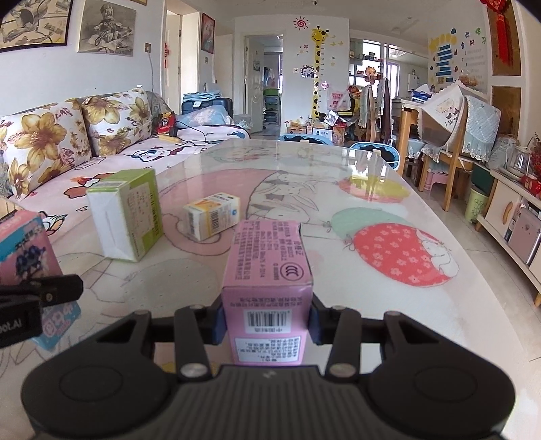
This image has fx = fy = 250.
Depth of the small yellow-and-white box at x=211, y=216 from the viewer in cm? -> 25.9
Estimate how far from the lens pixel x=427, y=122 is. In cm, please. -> 137.0
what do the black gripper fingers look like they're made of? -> Probably black plastic
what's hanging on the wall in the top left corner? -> Those are framed pictures.
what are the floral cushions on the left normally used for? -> They're for leaning back on comfortably when you sit.
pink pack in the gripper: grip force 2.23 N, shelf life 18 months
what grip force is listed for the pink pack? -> 2.23 N
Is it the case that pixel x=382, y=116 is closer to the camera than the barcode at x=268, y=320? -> no
